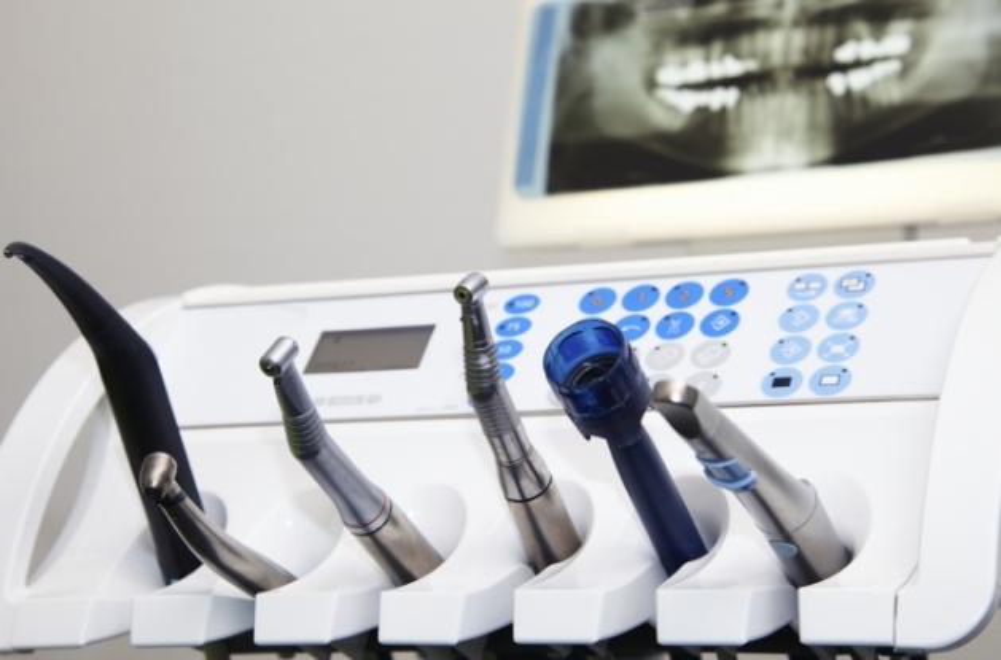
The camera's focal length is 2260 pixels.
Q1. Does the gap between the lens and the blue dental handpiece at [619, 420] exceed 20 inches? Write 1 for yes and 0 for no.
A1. 1

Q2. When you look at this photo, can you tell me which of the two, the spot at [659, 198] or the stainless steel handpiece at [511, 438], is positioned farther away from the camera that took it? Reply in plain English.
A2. Of the spot at [659, 198] and the stainless steel handpiece at [511, 438], the camera is farther from the spot at [659, 198].

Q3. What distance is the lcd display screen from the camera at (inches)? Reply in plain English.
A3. The camera is separated from the lcd display screen by 45.0 inches.

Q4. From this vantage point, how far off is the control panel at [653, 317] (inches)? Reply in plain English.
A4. In camera coordinates, the control panel at [653, 317] has a depth of 42.5 inches.

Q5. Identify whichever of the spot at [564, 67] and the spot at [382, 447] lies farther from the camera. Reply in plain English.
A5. Between the spot at [564, 67] and the spot at [382, 447], the more distant from the lens is the spot at [564, 67].

